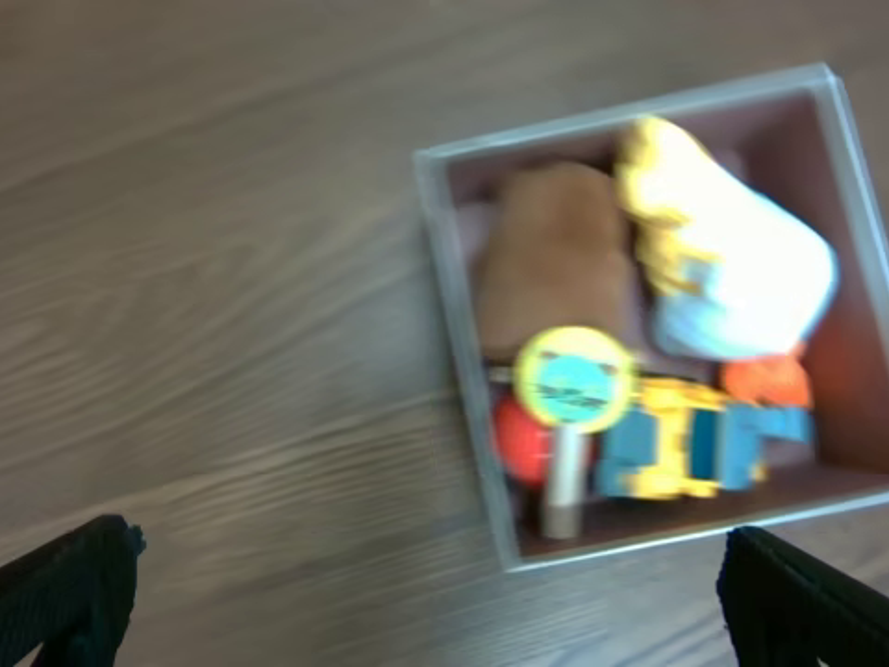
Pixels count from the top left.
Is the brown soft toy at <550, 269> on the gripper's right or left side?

Right

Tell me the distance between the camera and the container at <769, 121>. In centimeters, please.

About 30.3 centimeters

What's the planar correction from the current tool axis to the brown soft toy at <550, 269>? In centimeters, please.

5.4 centimeters right, 2.2 centimeters down

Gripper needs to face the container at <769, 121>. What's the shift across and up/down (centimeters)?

17.1 centimeters right, 3.6 centimeters up

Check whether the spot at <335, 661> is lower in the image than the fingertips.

Yes

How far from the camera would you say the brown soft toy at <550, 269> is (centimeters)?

About 27.4 centimeters

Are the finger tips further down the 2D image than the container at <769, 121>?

Yes

